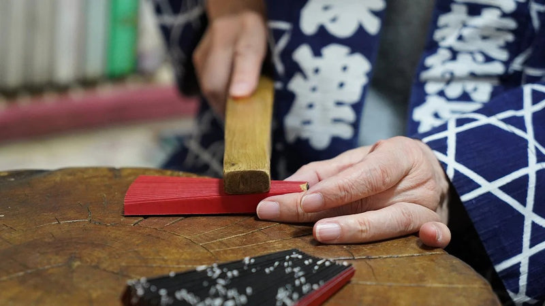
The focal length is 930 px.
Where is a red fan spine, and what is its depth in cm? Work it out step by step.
Position in the image: (195, 196)
Edge pixels: (125, 197), (305, 189)
Span in the image = sqrt((305 - 125)**2 + (197 - 189)**2) = 180 px
Real span ~ 14.2 cm
Distance from the camera = focal length * real span / span in the image = 930 * 14.2 / 180 = 73.4 cm
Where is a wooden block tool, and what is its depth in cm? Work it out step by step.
Position in the image: (248, 141)
Edge pixels: (242, 192), (261, 77)
Span in the image = sqrt((261 - 242)**2 + (192 - 77)**2) = 117 px
Real span ~ 9.7 cm
Distance from the camera = focal length * real span / span in the image = 930 * 9.7 / 117 = 77.1 cm
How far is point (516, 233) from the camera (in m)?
0.765
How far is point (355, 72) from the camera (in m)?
0.916
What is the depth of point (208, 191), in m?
0.739
